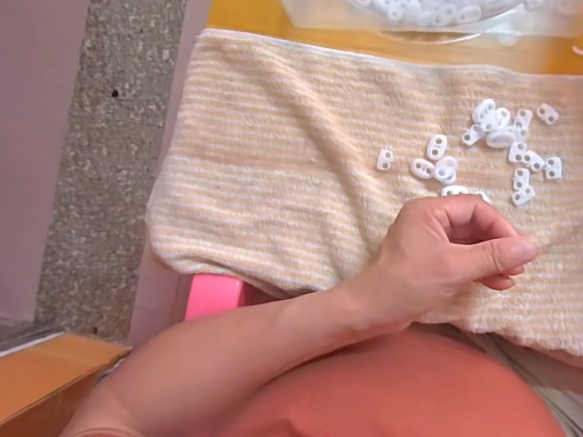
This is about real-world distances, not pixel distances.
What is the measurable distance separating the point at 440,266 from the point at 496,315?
0.399 feet

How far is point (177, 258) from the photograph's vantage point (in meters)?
0.361

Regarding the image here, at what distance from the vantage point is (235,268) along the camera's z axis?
1.151ft

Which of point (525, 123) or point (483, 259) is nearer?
point (483, 259)

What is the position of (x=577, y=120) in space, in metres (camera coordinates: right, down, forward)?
(0.245, -0.084, 0.330)

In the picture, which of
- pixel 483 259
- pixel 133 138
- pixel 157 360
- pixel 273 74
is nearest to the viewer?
pixel 483 259

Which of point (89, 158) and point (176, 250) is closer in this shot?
point (176, 250)

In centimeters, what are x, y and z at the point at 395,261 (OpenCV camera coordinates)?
(7.3, 3.0, 26.9)

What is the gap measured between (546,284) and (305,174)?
224mm

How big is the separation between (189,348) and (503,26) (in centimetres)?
38.9

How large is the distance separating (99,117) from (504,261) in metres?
0.954

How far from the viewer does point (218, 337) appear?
312mm

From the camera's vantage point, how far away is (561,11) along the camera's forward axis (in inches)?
12.73

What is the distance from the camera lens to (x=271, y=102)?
1.187 feet

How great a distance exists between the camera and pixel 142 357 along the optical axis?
0.323 m

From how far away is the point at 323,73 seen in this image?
35.7 centimetres

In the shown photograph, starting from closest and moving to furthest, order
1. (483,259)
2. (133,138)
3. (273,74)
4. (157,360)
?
(483,259), (157,360), (273,74), (133,138)

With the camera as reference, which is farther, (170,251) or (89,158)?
(89,158)

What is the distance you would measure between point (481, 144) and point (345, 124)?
12.1cm

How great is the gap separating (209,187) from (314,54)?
0.520 ft

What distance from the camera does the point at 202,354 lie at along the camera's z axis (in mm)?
313

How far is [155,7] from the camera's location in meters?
0.924

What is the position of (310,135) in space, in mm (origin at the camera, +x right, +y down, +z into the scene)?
(18, -76, 354)
